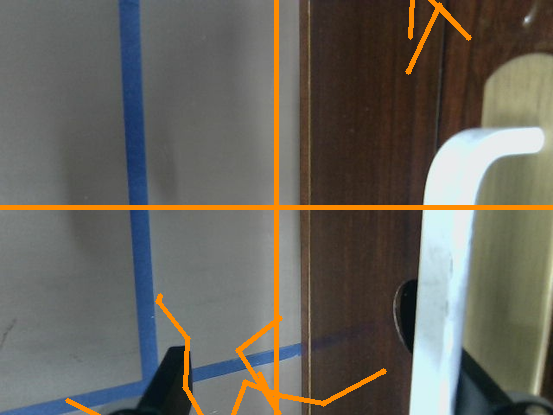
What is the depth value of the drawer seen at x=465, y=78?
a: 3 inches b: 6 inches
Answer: b: 6 inches
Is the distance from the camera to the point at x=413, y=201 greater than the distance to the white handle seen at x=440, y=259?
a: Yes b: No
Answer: a: Yes
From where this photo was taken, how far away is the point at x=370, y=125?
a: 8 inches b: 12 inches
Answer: a: 8 inches
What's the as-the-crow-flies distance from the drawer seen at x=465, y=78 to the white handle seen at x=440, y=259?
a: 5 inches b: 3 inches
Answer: b: 3 inches
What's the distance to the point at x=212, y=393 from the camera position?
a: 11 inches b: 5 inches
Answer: a: 11 inches
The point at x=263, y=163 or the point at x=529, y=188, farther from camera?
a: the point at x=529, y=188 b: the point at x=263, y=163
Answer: b: the point at x=263, y=163
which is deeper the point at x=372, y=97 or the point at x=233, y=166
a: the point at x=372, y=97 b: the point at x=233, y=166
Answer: b: the point at x=233, y=166
